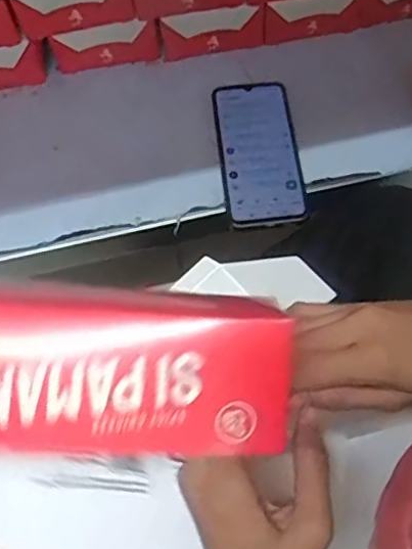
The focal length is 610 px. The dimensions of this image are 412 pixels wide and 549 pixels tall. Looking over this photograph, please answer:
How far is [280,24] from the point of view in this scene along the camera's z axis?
2.161 feet

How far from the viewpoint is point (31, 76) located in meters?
0.656

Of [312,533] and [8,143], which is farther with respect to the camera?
[8,143]

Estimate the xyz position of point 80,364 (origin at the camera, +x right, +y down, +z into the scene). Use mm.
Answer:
(-54, 38, 267)

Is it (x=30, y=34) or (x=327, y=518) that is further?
(x=30, y=34)

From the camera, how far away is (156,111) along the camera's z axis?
28.19 inches

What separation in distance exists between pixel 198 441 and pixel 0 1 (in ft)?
1.581

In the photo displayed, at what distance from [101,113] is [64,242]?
0.195 m

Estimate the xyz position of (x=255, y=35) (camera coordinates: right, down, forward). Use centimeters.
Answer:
(5.4, -26.5, 66.2)

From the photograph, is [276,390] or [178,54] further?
[178,54]

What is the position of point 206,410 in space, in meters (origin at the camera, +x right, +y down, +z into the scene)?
(0.000, 0.058, 0.263)

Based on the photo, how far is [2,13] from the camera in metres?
0.579

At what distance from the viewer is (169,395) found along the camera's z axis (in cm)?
26.3

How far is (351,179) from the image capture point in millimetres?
608

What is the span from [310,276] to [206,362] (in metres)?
0.295

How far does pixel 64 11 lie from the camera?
0.595 m

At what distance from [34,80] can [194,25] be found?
0.182 m

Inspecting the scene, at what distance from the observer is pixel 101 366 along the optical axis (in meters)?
0.266

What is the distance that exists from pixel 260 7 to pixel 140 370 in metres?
0.499

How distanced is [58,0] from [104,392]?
451 millimetres

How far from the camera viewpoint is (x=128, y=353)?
10.51 inches

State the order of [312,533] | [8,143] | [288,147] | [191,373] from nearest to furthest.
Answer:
[191,373]
[312,533]
[288,147]
[8,143]

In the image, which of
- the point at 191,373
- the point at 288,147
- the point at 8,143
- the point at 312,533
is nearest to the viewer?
the point at 191,373
